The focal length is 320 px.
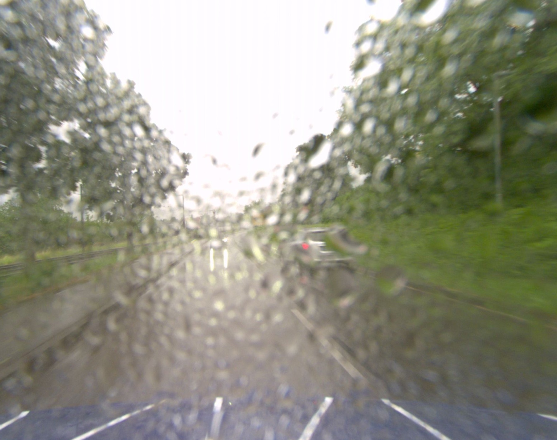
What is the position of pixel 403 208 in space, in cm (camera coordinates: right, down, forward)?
(831, -76, 2464)

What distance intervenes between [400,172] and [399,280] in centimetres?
1605

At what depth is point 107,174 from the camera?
15465 millimetres

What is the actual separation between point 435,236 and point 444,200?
28.5ft

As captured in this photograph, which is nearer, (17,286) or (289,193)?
(17,286)

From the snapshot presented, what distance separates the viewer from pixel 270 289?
892 centimetres

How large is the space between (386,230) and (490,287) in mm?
8154

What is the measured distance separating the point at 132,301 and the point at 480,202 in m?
17.0

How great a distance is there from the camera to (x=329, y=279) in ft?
27.8

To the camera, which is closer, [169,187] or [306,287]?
[306,287]

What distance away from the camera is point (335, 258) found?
8.59 meters

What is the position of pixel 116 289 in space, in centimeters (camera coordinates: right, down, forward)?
(-442, 188, 806)

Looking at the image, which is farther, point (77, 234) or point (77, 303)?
point (77, 234)

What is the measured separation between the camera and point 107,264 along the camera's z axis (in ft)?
38.4

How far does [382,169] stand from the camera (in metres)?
24.4

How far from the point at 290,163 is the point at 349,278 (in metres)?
39.1

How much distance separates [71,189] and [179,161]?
1037 cm

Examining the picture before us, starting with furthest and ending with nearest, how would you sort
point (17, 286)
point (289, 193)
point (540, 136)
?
point (289, 193) > point (540, 136) > point (17, 286)

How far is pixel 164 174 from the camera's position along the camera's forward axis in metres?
17.2

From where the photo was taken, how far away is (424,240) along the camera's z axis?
13.0 m

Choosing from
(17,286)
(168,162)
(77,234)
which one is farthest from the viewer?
(77,234)

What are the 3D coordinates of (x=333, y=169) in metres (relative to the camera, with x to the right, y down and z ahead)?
(6.68, -6.52, 44.92)

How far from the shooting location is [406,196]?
2501 cm
